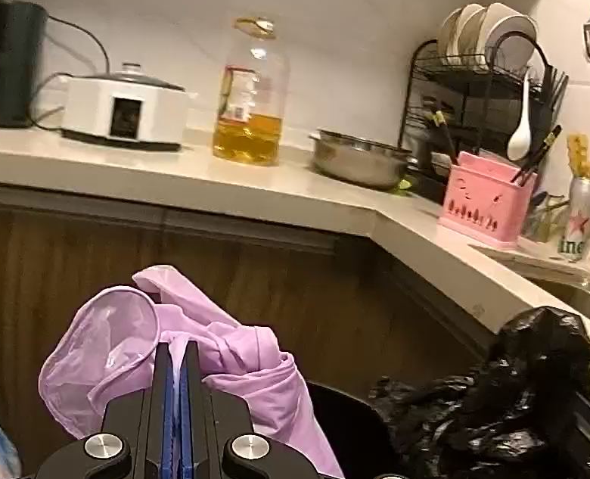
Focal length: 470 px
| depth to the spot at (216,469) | 76 millimeters |
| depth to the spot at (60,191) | 632 millimeters |
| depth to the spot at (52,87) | 981 millimeters |
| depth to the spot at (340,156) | 1112 millimeters |
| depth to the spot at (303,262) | 780 millimeters |
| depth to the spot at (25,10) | 815 millimeters |
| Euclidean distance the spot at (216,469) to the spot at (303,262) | 704 millimeters |
